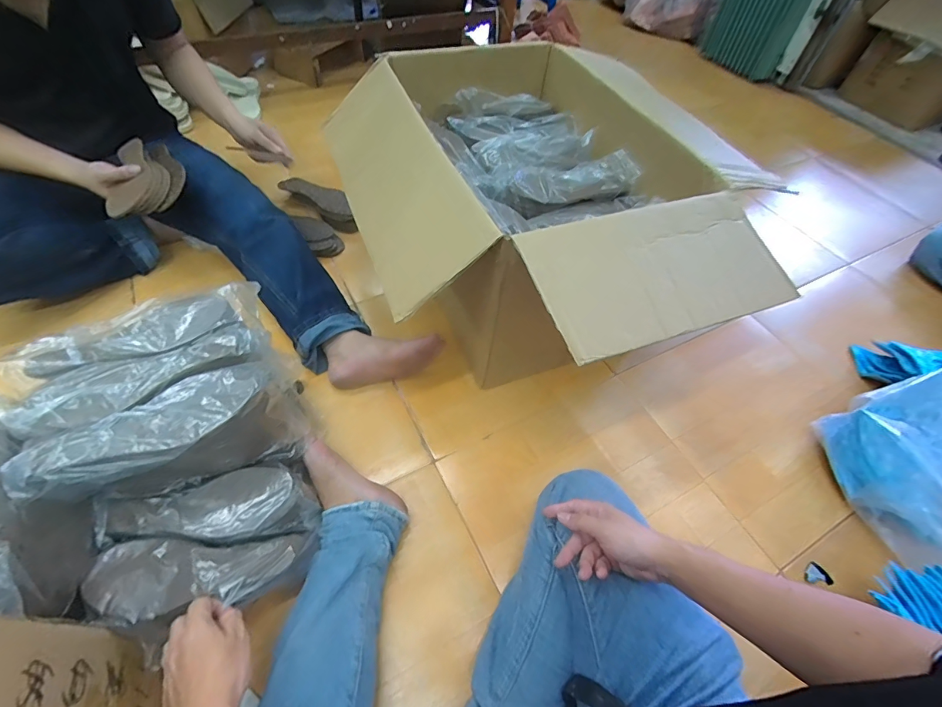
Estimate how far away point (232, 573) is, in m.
0.485
